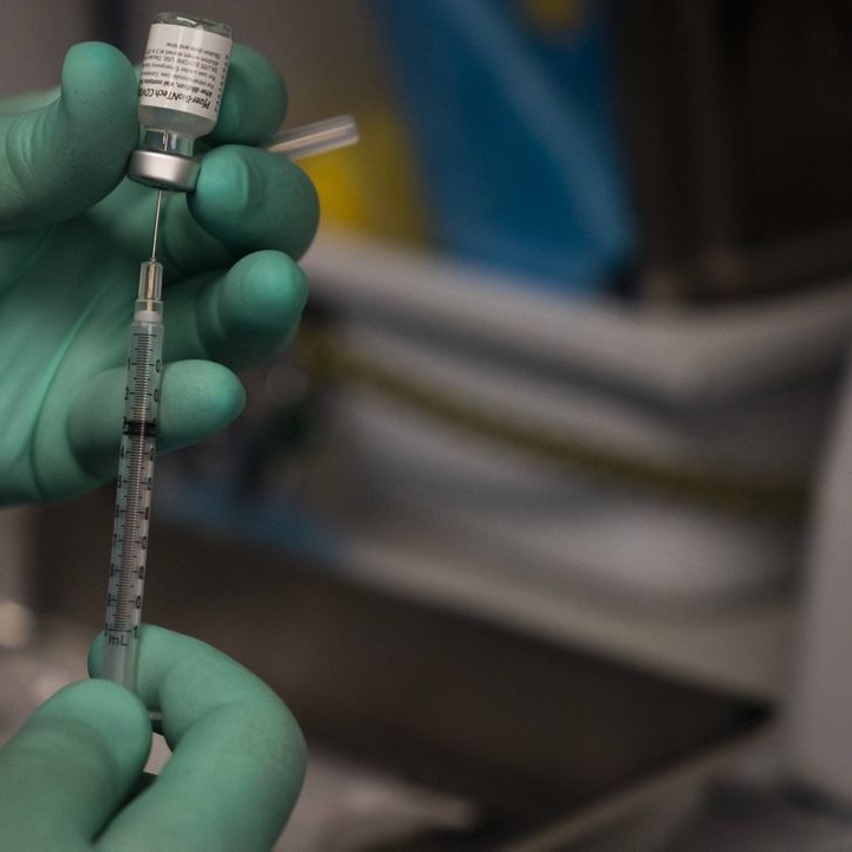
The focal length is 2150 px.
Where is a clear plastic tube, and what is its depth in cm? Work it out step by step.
Position in the image: (316, 138)
Endpoints: (267, 149), (357, 128)
Apparent size = sqrt((357 - 267)^2 + (149 - 128)^2) = 92 px
Actual size ≈ 1.7 cm
Depth = focal length * actual size / apparent size = 2150 * 1.7 / 92 = 39.7 cm
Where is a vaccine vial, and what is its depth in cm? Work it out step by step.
Position in the image: (177, 97)
Endpoints: (158, 188), (195, 15)
Apparent size = sqrt((195 - 158)^2 + (188 - 15)^2) = 177 px
Actual size ≈ 3.1 cm
Depth = focal length * actual size / apparent size = 2150 * 3.1 / 177 = 37.7 cm
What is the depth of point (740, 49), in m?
0.620
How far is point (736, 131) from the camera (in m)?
0.625
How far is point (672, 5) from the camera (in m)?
0.612
